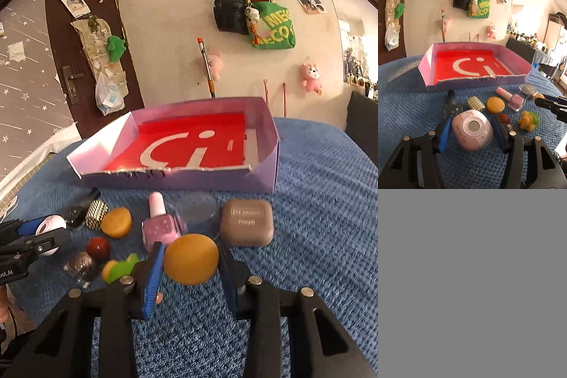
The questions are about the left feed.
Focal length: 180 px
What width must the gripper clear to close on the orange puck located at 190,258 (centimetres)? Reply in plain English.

A grasp on the orange puck located at 190,258 requires a jaw opening of about 3.3 cm.

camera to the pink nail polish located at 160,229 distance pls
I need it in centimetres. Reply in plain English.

The camera sees the pink nail polish located at 160,229 at a depth of 16.2 cm.

